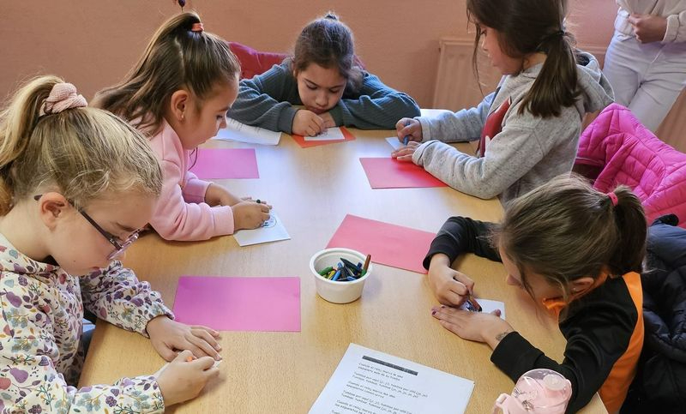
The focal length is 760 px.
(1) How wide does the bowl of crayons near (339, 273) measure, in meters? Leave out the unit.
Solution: 0.10
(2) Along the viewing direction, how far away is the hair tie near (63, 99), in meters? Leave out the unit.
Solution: 1.11
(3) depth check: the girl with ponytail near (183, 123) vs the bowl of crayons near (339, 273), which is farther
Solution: girl with ponytail
